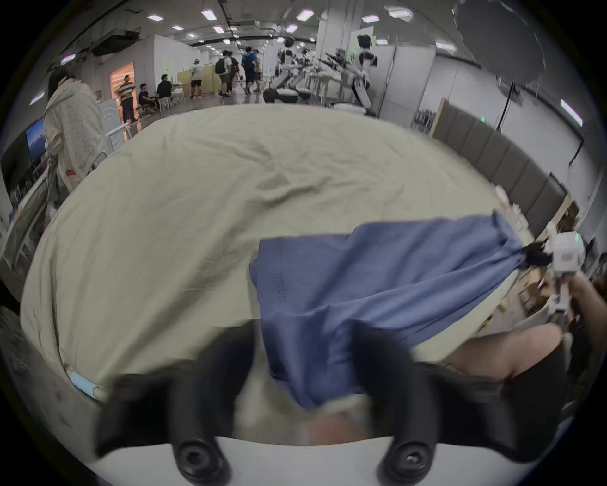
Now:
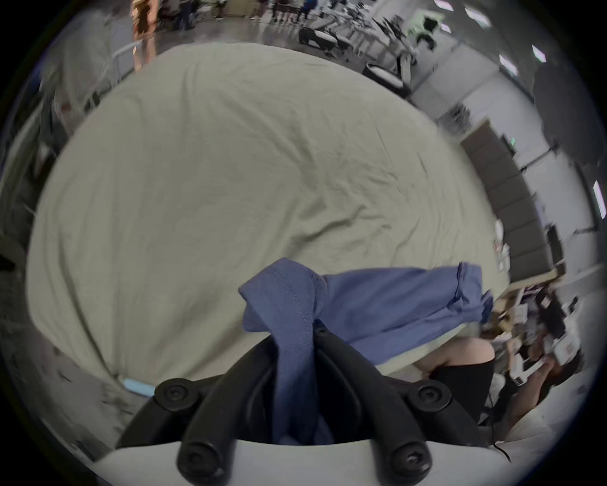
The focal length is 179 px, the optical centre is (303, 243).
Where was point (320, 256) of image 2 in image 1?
[286, 218]
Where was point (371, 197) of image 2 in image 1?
[339, 171]
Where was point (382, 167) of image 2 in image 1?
[347, 153]
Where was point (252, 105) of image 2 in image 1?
[218, 138]
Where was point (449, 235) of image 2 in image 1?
[445, 195]
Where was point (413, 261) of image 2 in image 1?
[410, 215]
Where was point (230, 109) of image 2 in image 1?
[200, 143]
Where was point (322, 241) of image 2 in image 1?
[287, 205]
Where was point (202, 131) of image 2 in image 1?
[176, 159]
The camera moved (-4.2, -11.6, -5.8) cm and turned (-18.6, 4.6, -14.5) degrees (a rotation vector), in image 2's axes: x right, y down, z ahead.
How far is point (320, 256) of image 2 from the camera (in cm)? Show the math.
Same point in image 1: (286, 218)
Lens distortion: small
Corrected for the turn = (286, 218) rotated by (18.6, -4.6, 14.5) degrees = (284, 148)
Parallax in y = 148 - 256 = -108 px
Pixels from centre = 148 - 243 = -95 px
Depth = (focal length × move down - pixels from centre × move ahead) / parallax = (179 × (-11.6) - (-95) × (-5.8)) / (-108) = (-2076.4 - 551) / (-108) = -2627.4 / (-108) = 24.3 cm
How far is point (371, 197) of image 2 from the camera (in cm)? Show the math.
Same point in image 1: (339, 171)
Lens distortion: small
Corrected for the turn = (339, 171) rotated by (18.6, -4.6, 14.5) degrees = (358, 106)
Parallax in y = 106 - 197 = -91 px
Pixels from centre = 106 - 243 = -137 px
Depth = (focal length × move down - pixels from centre × move ahead) / parallax = (179 × (-11.6) - (-137) × (-5.8)) / (-91) = (-2076.4 - 794.6) / (-91) = -2871 / (-91) = 31.5 cm
